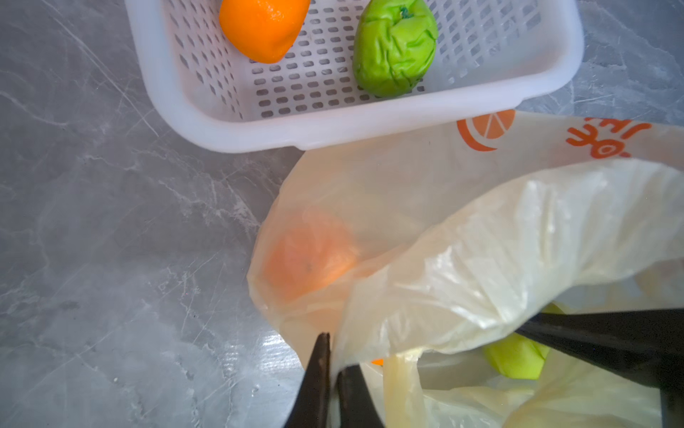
How far is pixel (581, 74) away from pixel (151, 397)? (in millimetres) No need to be exact. -> Around 557 mm.
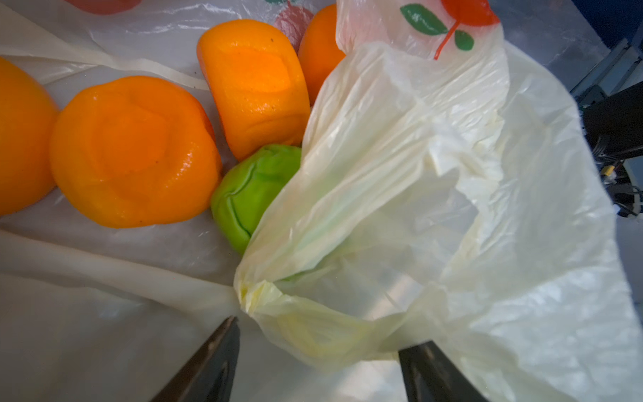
How far is pixel (464, 84) away from pixel (138, 258)? (in millimetres) No need to be exact. -> Around 195 mm.
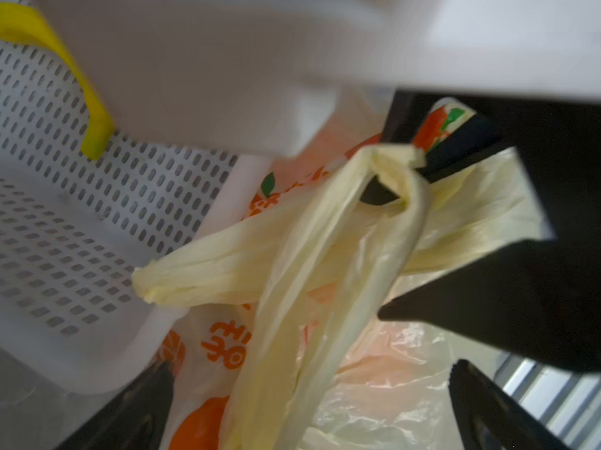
How far is pixel (47, 92) away from pixel (161, 190)? (in millimetres) No need to be exact. -> Around 136 mm.
